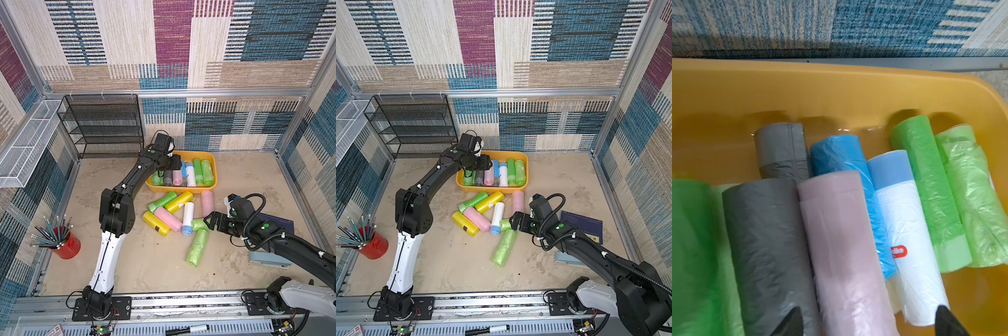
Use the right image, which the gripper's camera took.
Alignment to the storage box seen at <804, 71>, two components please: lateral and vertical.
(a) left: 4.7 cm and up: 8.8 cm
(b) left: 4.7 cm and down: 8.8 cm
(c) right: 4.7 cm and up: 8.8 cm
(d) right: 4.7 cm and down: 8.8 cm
(a)
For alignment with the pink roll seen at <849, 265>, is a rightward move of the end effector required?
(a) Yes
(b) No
(b)
